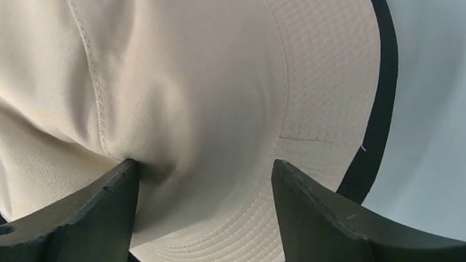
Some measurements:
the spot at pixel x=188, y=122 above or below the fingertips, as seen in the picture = above
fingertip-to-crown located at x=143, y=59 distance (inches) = 2.0
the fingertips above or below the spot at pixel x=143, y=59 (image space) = below
